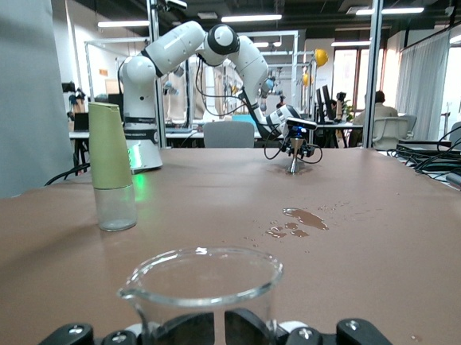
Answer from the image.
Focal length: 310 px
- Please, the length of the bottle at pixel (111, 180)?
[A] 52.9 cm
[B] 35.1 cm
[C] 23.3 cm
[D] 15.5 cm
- [C]
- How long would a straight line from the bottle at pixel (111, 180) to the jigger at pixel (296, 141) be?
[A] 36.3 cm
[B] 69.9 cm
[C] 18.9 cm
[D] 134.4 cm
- [B]
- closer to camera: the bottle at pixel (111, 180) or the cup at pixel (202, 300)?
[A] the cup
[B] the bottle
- [A]
